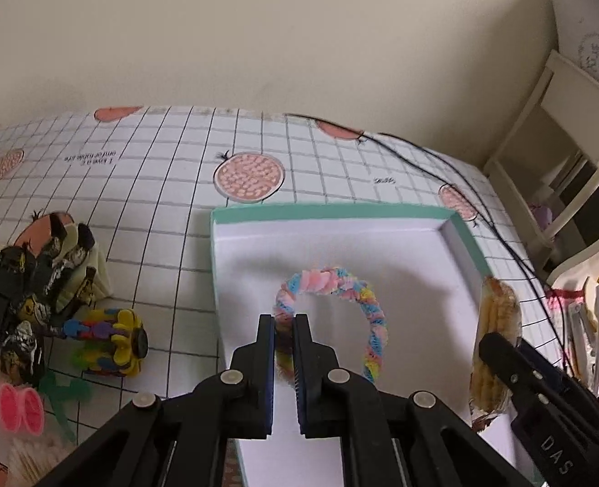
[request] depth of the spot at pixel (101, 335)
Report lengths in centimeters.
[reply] The camera is 10.6 centimeters from the spot at pixel (101, 335).
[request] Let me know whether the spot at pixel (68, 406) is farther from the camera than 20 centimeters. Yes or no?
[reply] No
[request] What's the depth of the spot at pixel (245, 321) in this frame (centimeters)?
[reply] The depth is 16.6 centimeters.
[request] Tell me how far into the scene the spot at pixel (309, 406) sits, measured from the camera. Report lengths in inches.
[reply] Approximately 2.6 inches.
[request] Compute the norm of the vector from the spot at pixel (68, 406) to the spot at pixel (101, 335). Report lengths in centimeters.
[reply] Estimated: 6.7 centimeters.
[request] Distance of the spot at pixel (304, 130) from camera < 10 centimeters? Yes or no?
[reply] No
